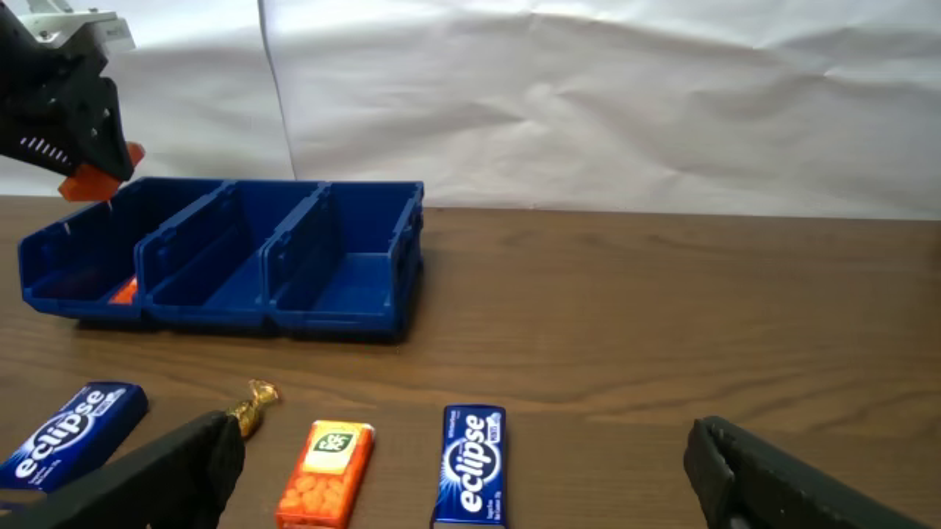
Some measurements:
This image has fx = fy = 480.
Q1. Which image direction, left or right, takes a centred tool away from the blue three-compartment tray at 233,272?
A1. Right

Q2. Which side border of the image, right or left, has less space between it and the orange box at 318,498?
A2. Left

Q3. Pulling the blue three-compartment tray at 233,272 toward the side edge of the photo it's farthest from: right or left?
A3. Right

